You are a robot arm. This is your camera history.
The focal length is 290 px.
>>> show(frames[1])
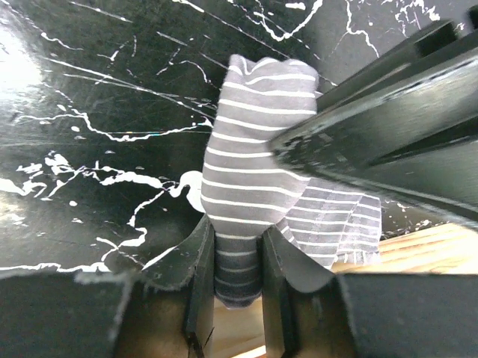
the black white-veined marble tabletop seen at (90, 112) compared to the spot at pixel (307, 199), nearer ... The black white-veined marble tabletop seen at (90, 112).
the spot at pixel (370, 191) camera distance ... 10.6cm.
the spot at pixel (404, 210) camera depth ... 24.7cm.
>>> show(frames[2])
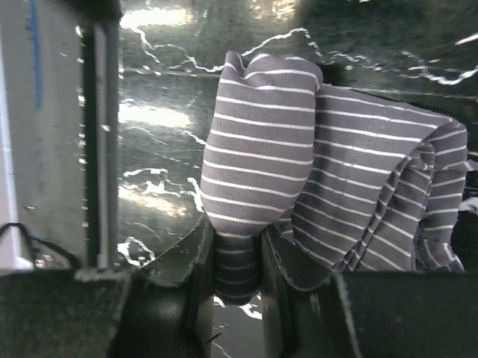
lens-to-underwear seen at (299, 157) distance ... 11.1cm.
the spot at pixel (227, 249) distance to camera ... 11.4cm.
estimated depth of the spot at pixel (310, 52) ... 14.0cm.
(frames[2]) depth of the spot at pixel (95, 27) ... 21.6cm.
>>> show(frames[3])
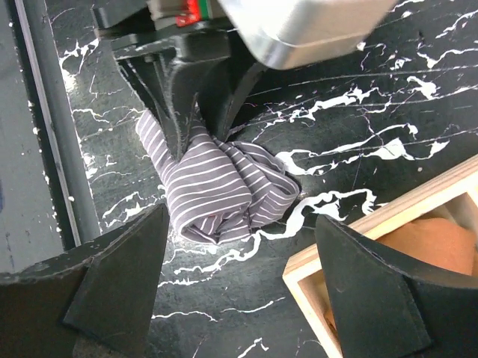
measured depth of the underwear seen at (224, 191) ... 19.8cm.
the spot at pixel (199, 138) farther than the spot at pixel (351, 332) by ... 10.8cm.
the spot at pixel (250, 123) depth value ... 23.4cm.
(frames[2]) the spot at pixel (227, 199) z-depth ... 11.3cm.
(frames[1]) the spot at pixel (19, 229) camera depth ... 11.7cm.
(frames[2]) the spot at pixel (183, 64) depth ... 17.9cm.
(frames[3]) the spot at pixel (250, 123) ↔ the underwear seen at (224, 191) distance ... 6.6cm.
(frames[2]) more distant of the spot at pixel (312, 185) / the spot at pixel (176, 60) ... The spot at pixel (176, 60).
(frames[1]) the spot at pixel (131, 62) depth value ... 11.5cm.
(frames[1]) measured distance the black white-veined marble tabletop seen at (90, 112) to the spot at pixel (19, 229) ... 5.5cm.
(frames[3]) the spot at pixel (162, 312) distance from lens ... 25.0cm.
